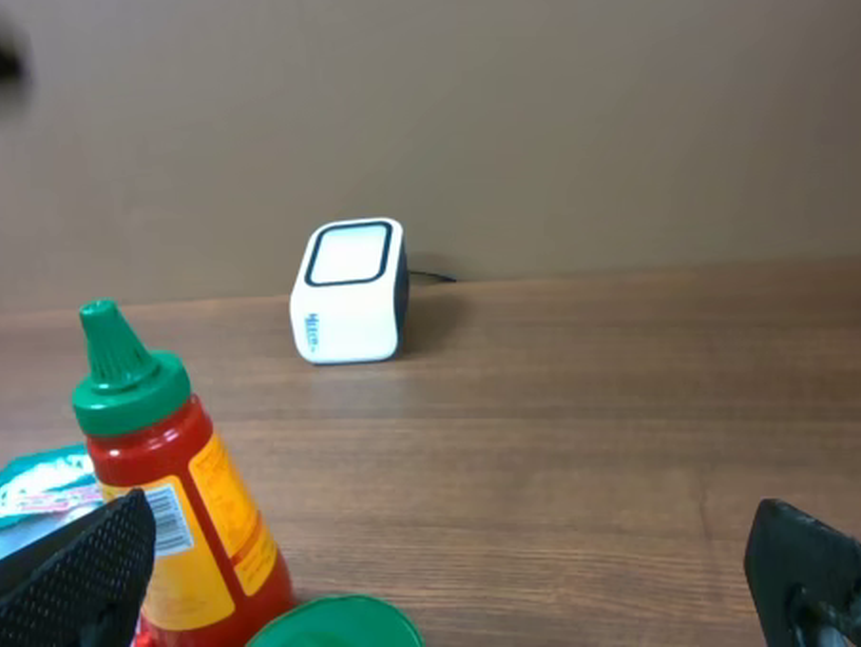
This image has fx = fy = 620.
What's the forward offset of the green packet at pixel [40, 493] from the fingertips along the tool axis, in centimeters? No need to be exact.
23 cm
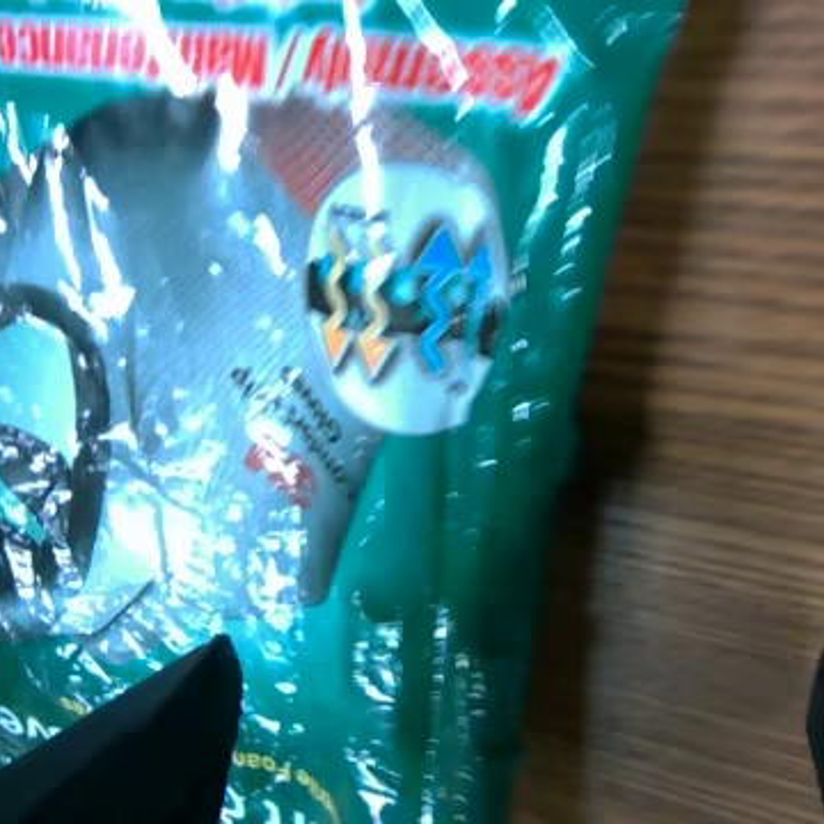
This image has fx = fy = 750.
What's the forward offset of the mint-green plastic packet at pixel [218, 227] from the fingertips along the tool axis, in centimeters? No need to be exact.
3 cm
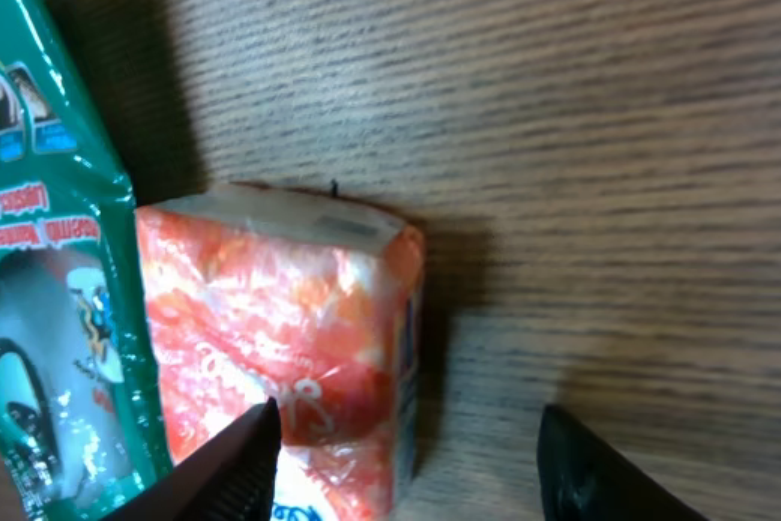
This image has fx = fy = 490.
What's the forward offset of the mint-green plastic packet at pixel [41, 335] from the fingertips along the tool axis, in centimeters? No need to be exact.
5 cm
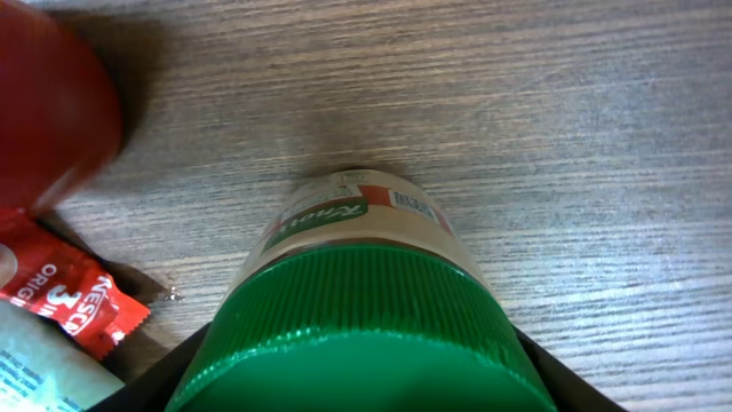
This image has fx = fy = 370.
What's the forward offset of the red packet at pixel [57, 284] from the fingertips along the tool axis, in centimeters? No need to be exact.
3 cm
